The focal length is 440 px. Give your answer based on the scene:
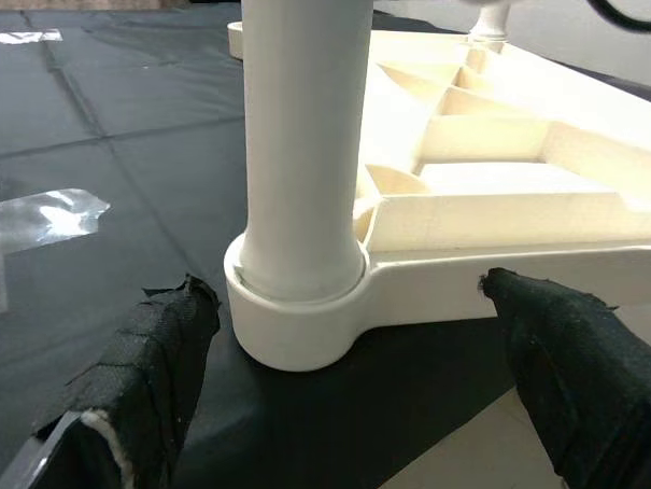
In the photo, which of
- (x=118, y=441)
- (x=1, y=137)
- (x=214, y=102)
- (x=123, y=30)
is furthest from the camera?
(x=123, y=30)

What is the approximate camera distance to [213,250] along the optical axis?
0.792ft

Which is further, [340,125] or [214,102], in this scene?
[214,102]

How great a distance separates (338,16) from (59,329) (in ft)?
0.567

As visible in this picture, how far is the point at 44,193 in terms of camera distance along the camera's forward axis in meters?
0.276

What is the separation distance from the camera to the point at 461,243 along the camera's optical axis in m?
0.175

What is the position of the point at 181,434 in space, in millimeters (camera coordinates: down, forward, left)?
(35, 82, 27)

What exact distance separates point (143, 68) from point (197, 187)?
0.964 ft

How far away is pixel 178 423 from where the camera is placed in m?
0.080

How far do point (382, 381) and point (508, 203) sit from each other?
0.292ft

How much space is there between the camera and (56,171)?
0.298m

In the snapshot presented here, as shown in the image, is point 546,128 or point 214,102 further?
point 214,102

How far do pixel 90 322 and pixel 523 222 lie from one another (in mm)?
189

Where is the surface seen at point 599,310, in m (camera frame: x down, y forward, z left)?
(0.011, 0.075, -0.047)

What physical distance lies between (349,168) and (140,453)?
0.317ft

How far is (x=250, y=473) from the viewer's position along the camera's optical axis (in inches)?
6.24

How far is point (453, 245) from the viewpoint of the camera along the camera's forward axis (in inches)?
6.91

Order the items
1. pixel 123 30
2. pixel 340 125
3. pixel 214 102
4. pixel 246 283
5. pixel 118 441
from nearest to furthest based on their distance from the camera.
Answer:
pixel 118 441
pixel 340 125
pixel 246 283
pixel 214 102
pixel 123 30

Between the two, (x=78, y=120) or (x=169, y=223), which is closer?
(x=169, y=223)

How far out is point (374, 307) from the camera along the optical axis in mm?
165

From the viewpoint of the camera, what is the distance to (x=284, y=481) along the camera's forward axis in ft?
0.543

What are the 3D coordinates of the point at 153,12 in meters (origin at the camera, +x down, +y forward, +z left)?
(-0.411, 0.777, 0.305)

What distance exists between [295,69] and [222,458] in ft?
0.428
